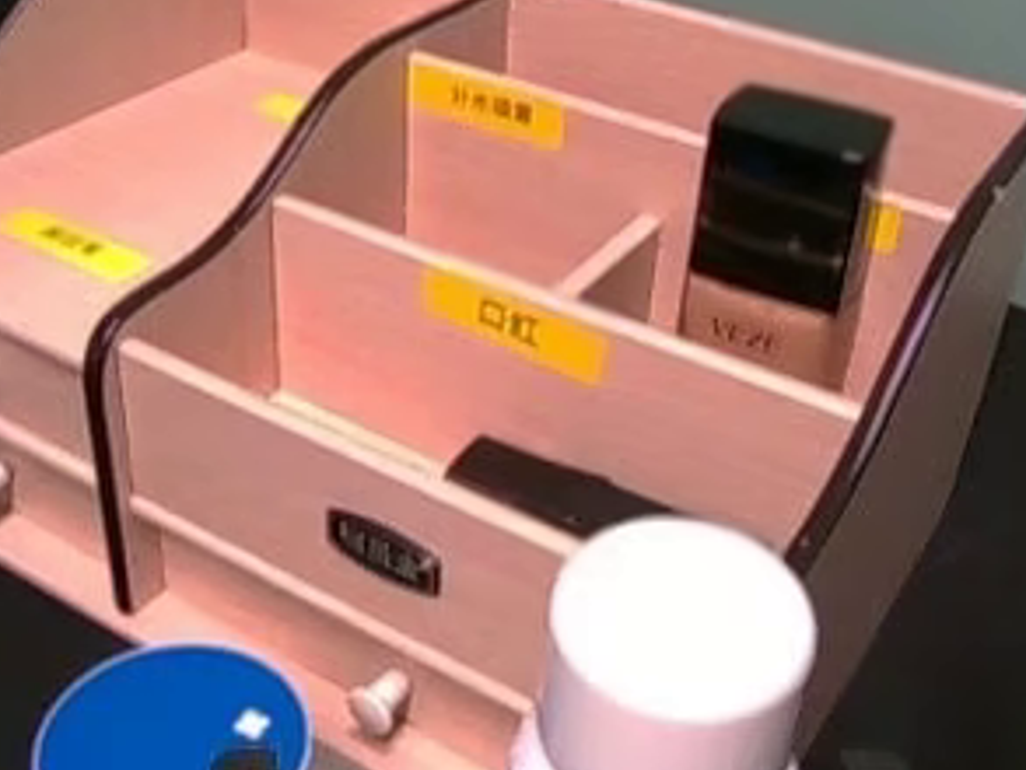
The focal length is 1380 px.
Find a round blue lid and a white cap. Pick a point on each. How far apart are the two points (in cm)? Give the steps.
Round blue lid: pixel (134, 736), depth ~ 27.1 cm
White cap: pixel (681, 617), depth ~ 17.9 cm
Offset across the image ~ 10.4 cm
Depth offset = 27.1 - 17.9 = 9.2 cm
Distance = sqrt(offset across the image**2 + depth offset**2) = sqrt(10.4**2 + 9.2**2) = 13.9 cm
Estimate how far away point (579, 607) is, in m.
0.181
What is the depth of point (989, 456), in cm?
45.0
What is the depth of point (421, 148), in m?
0.397
